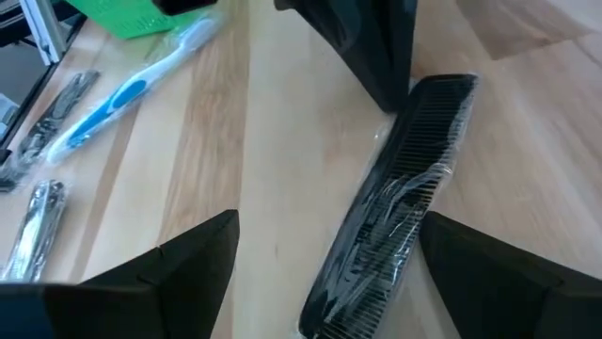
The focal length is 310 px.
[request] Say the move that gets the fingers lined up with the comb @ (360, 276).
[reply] 1.1 centimeters to the right and 2.0 centimeters down.
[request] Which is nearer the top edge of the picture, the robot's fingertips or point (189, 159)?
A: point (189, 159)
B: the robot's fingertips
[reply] A
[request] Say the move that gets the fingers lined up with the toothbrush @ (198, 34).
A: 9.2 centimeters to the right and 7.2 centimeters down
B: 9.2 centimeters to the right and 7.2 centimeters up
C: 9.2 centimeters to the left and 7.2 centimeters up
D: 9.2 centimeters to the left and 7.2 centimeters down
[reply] C
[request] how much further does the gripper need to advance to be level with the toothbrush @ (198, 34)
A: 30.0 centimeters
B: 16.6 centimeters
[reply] B
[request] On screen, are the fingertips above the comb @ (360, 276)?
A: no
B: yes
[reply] B
